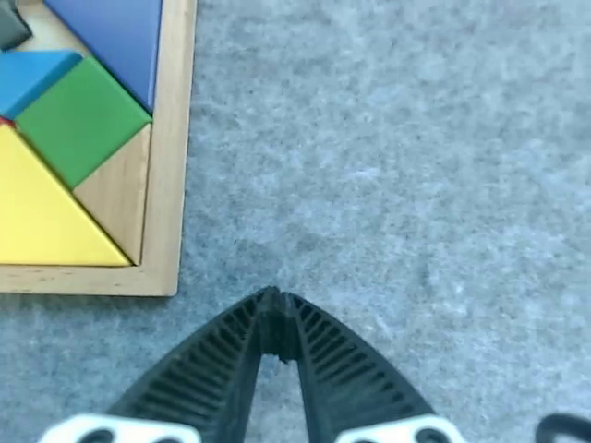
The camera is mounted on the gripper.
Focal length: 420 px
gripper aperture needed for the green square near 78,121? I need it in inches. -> 1.4 in.
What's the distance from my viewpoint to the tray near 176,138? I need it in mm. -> 142 mm.
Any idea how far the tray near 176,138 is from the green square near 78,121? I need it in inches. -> 1.3 in.
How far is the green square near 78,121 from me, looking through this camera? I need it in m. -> 0.141 m.
